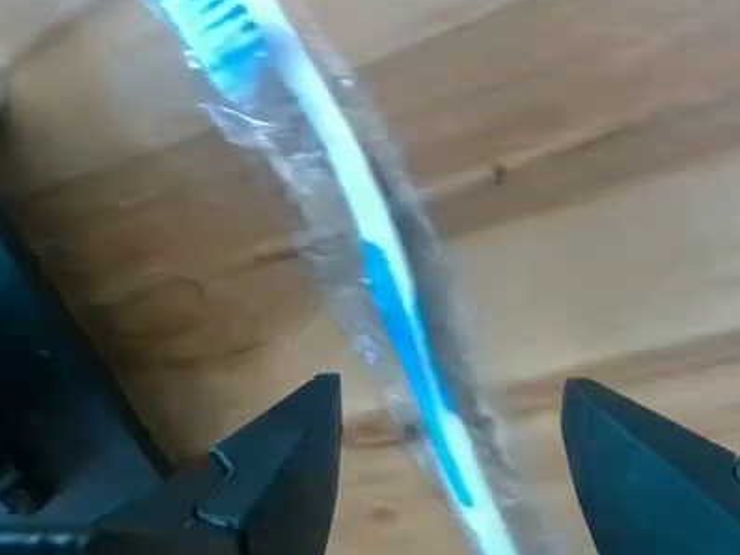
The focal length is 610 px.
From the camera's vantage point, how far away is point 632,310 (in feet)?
0.358

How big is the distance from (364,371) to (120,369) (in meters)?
0.062

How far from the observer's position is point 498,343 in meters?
0.119

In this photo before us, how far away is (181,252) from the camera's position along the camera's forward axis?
129 millimetres

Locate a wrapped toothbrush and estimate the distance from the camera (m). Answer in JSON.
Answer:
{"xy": [388, 317], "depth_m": 0.122}

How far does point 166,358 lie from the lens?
5.59 inches

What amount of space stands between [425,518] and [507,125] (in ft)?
0.310

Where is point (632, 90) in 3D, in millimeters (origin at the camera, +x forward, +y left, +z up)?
(95, -42, 30)

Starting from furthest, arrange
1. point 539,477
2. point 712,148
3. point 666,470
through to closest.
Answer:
point 539,477
point 712,148
point 666,470

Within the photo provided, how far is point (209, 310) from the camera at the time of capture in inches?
5.23

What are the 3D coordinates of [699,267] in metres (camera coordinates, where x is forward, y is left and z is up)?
(0.103, -0.058, 0.002)

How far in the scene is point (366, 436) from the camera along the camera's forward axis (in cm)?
13.7

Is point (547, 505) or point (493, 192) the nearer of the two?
point (493, 192)

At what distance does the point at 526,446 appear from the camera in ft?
0.417

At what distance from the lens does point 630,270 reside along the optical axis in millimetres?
106

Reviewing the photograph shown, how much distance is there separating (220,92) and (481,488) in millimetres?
100

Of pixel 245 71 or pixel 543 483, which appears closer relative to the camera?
pixel 245 71
